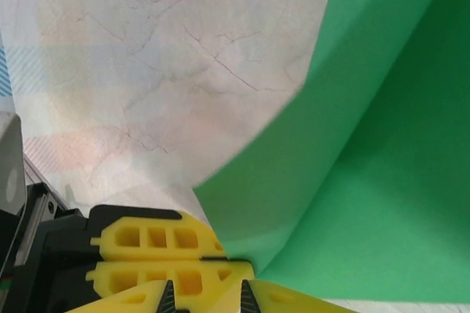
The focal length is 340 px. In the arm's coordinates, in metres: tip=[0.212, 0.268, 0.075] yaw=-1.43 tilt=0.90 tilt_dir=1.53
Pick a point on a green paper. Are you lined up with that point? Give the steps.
Green paper: at (389, 230)
Spot straight below the gripper: (336, 226)
Offset right in the picture ≈ 0.019 m
Offset up in the picture ≈ 0.005 m
Picture right, in the arm's axes = (cos(yaw), sin(yaw)) = (cos(-1.43), sin(-1.43)) = (0.140, -0.990)
Picture up, in the arm's axes = (-sin(yaw), cos(yaw)) = (0.990, 0.140)
Move = offset right · picture right + offset up · picture up = 0.019 · (0.140, -0.990) + 0.005 · (0.990, 0.140) = (0.008, -0.018) m
New position = tip + move = (0.212, 0.268) + (0.008, -0.018) = (0.220, 0.250) m
Length of the move = √(0.008² + (-0.018)²) = 0.01970 m
Lined up (within 0.02 m)? 0.01970 < 0.02, so yes
